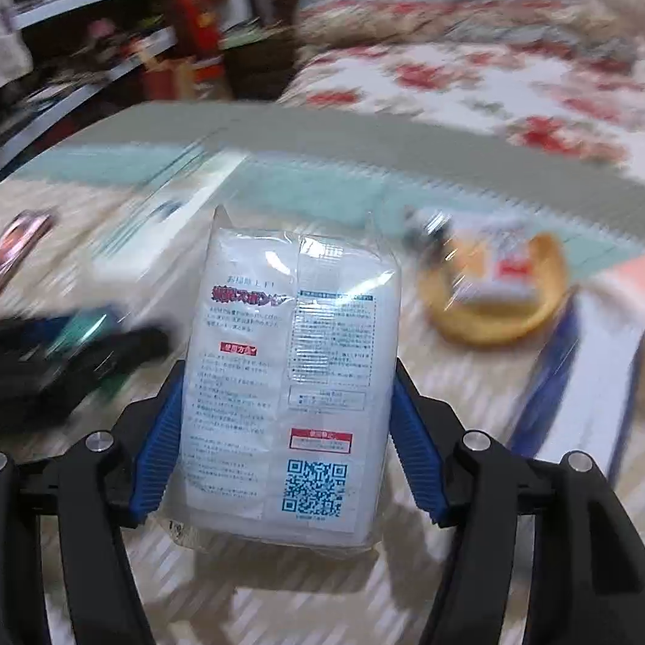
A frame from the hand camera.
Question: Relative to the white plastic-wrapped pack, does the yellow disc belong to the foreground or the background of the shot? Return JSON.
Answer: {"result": "the background"}

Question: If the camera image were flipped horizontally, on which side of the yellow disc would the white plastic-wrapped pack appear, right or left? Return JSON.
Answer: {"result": "right"}

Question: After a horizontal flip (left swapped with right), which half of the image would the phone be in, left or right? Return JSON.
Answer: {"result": "right"}

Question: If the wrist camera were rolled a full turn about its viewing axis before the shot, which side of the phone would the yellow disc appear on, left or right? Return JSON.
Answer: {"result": "right"}

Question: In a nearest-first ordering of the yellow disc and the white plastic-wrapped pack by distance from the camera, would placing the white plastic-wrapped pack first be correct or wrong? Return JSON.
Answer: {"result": "correct"}

